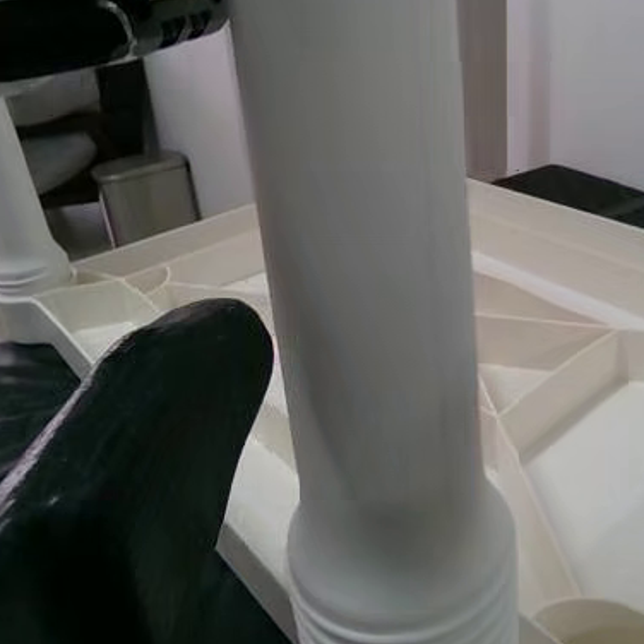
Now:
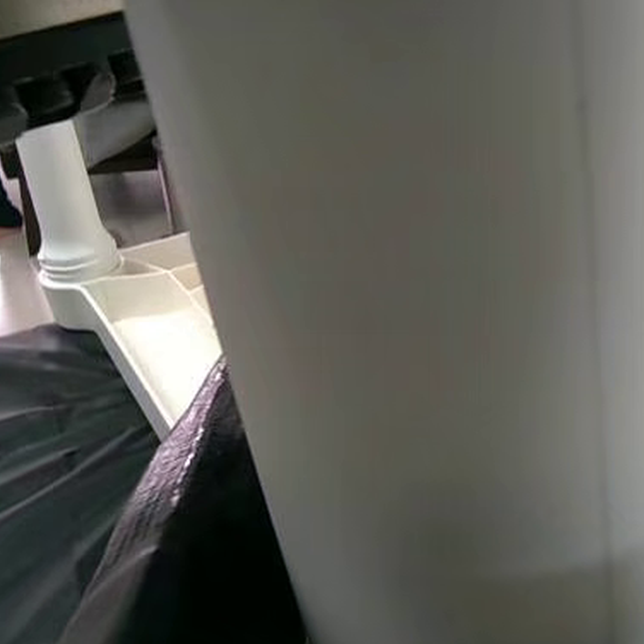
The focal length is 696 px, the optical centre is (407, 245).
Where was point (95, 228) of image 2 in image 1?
[45, 242]
